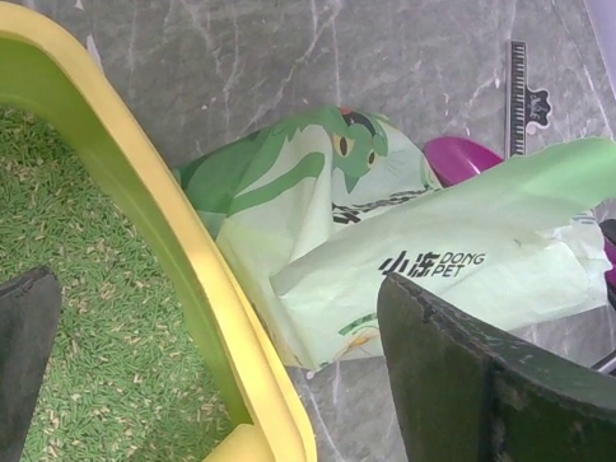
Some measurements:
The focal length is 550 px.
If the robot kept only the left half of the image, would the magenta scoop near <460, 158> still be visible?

no

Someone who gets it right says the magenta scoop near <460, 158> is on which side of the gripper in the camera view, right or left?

right

